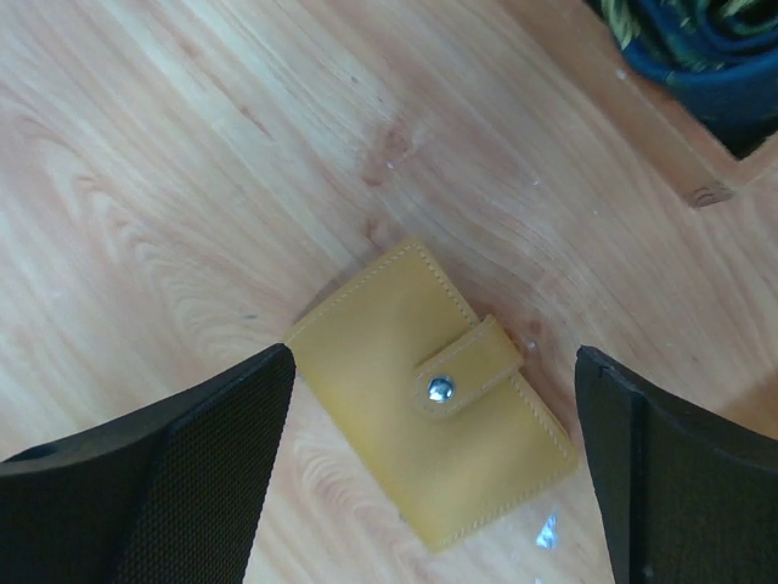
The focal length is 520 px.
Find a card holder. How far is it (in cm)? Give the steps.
Position in the image: (454, 432)
Edges: (350, 281), (514, 508)
Apparent span = sqrt((514 - 350)^2 + (508 - 281)^2) = 280 px
True span ≈ 10.5 cm
Depth = focal length * true span / apparent span = 520 * 10.5 / 280 = 19.5 cm
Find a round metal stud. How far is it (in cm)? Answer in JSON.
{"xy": [439, 388], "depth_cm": 18.9}
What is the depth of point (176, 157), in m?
0.23
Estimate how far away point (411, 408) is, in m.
0.20
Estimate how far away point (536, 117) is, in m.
0.20
